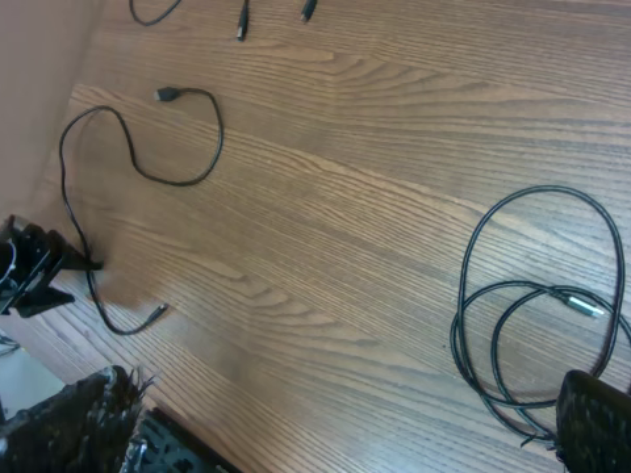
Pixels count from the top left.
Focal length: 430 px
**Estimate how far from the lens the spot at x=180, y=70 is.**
62.2 cm

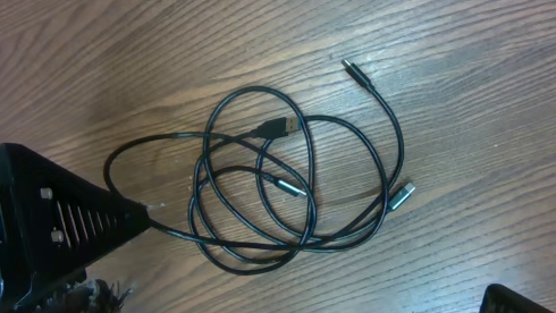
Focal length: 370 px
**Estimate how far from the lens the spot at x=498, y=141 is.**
30.3 cm

